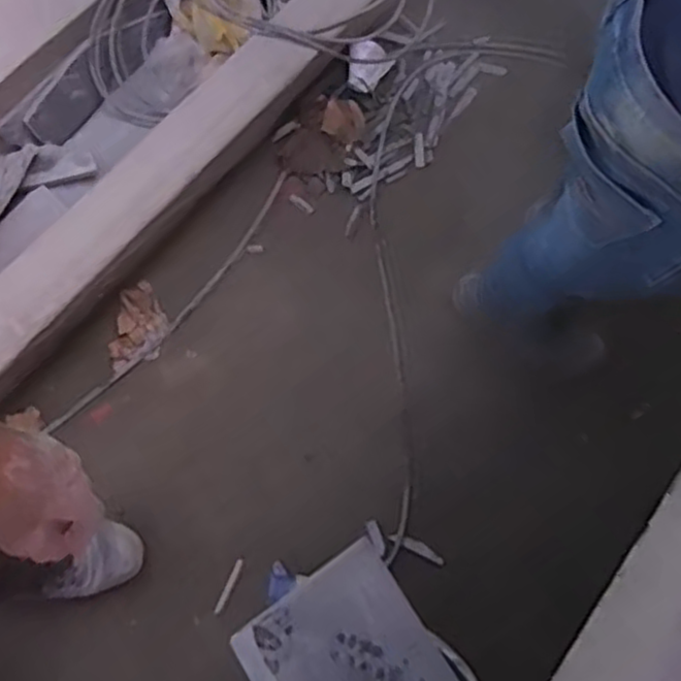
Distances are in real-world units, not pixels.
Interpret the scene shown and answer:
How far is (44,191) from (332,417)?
2.450ft

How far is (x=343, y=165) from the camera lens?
5.072 ft

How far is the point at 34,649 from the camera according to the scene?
1315mm

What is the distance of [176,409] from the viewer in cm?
140.1

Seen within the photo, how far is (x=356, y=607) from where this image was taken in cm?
105.5

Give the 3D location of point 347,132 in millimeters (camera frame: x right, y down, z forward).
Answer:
(15, -446, 1539)

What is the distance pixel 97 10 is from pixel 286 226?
0.608 meters

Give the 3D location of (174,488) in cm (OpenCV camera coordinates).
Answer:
(-31.1, 26.8, 139.8)

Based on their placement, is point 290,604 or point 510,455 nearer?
point 290,604

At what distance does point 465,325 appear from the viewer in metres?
1.472

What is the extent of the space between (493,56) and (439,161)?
0.341 metres

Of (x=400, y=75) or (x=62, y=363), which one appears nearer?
(x=62, y=363)

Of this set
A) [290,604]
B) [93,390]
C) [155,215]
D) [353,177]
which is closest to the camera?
[290,604]

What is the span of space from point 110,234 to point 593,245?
0.778m

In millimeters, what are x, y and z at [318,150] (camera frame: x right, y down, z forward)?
(-47, -406, 1530)

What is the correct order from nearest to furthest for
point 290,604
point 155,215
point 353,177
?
1. point 290,604
2. point 155,215
3. point 353,177

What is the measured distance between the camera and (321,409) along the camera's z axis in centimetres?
144.3

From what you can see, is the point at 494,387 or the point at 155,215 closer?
the point at 155,215

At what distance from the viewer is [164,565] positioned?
1.385 meters

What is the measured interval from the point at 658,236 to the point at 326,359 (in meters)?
0.760

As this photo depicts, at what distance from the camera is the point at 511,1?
168.2 cm

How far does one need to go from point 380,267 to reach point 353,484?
16.45 inches

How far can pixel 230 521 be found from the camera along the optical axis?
4.627 ft
